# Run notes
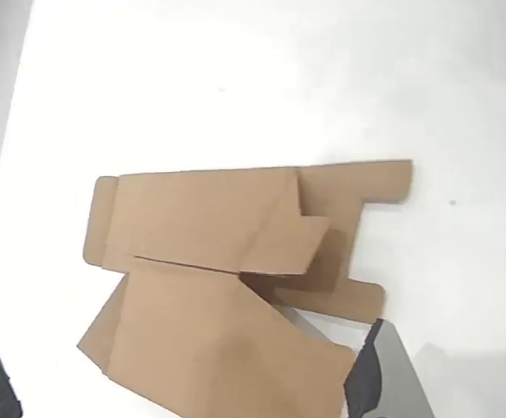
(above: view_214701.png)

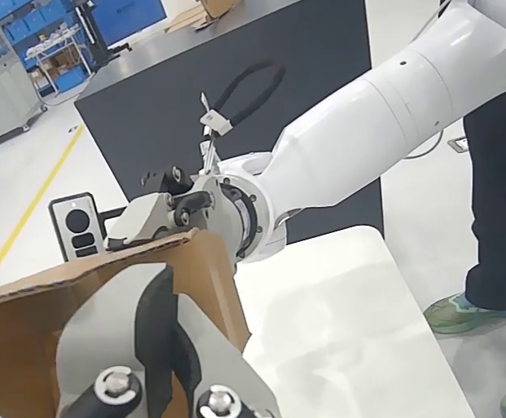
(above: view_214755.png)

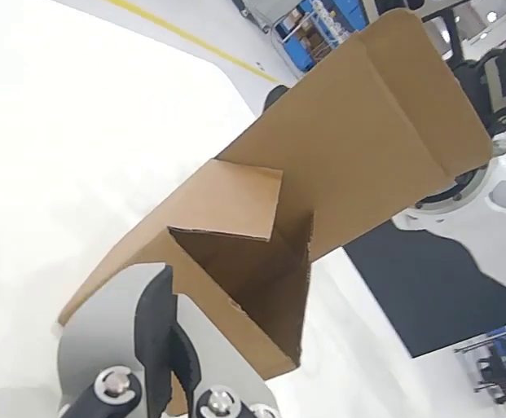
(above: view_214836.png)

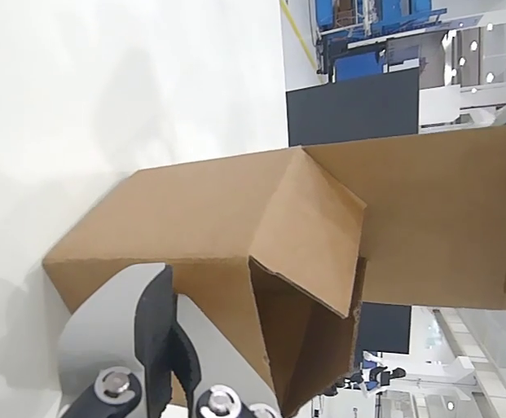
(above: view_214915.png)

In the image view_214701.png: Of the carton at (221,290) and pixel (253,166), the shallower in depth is the carton at (221,290).
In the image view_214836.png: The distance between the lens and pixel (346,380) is 39 centimeters.
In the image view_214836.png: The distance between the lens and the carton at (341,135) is 20 centimeters.
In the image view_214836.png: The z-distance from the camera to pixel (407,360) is 59 centimeters.
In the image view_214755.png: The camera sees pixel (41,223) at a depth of 269 centimeters.
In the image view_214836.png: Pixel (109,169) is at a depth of 28 centimeters.
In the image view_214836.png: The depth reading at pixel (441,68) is 18 centimeters.
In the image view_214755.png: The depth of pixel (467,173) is 181 centimeters.
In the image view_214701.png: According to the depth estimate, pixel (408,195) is 21 centimeters from the camera.
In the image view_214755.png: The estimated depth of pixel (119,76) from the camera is 110 centimeters.
